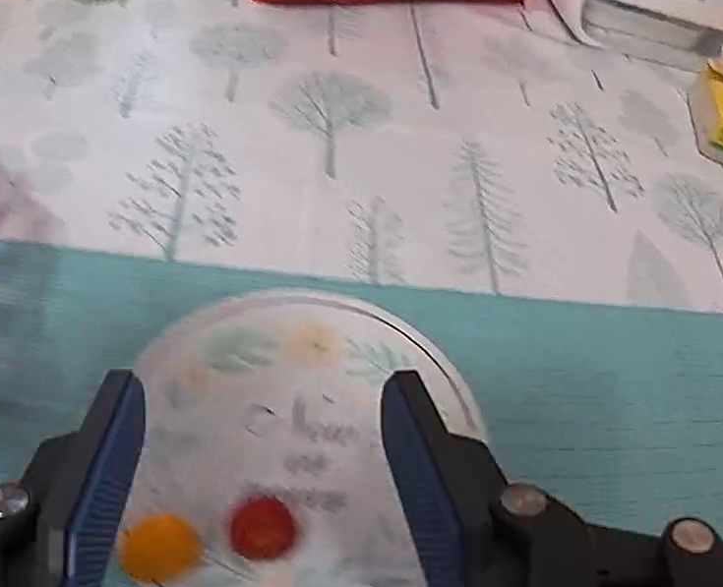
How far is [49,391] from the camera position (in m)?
0.30

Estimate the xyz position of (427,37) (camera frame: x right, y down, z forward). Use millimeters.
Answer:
(70, -242, 540)

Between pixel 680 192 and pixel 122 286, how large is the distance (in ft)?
1.47

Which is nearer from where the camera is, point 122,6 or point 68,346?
point 68,346

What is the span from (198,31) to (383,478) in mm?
422

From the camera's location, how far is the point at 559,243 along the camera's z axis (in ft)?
1.35

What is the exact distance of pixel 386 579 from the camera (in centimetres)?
27.3

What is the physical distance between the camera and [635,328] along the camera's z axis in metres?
0.38

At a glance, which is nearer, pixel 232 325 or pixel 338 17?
pixel 232 325

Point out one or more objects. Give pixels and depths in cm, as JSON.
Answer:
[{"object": "little orange fruit", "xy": [162, 545], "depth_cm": 24.2}, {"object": "little red fruit", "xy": [263, 527], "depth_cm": 25.6}]

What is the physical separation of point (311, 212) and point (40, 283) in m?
0.18

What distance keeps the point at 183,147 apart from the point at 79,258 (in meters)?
0.12

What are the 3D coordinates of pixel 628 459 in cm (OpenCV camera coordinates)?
(16.1, 10.1, 32.6)

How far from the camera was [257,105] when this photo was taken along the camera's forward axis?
1.479ft

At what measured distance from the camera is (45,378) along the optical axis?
30.0 cm

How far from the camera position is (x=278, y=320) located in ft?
1.14

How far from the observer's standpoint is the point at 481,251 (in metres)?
0.40

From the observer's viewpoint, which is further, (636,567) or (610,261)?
(610,261)
